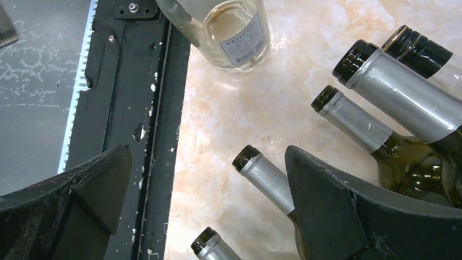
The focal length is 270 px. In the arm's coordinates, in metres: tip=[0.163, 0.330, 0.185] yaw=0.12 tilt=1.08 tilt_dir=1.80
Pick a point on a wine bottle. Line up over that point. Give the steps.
Wine bottle: at (431, 113)
Where the gripper would land: (230, 160)
Error right in the image ~ 0.122 m
Error up in the image ~ 0.021 m
Image right, in the arm's axes = (cos(yaw), sin(yaw)) = (cos(0.12), sin(0.12)) = (0.993, 0.120)
Image up, in the arm's axes = (-sin(yaw), cos(yaw)) = (-0.120, 0.993)
Move = error right * image right + error up * image up = 0.122 * (0.993, 0.120) + 0.021 * (-0.120, 0.993) = (0.119, 0.035) m
Goal = tip + move = (0.163, 0.330) + (0.119, 0.035) = (0.282, 0.365) m
Length of the move = sqrt(0.119**2 + 0.035**2) = 0.124 m
Already lined up (within 0.02 m)? 0.124 >= 0.02, so no
